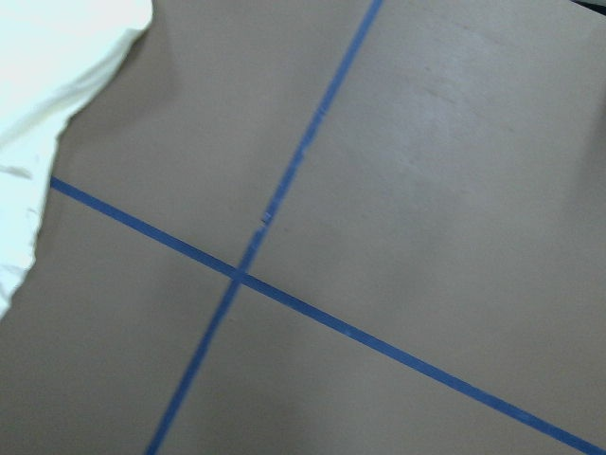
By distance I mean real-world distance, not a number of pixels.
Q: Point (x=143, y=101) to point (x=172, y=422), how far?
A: About 298 mm
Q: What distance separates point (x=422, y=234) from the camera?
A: About 409 mm
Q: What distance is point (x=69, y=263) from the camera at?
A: About 401 mm
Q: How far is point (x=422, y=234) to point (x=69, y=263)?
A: About 327 mm
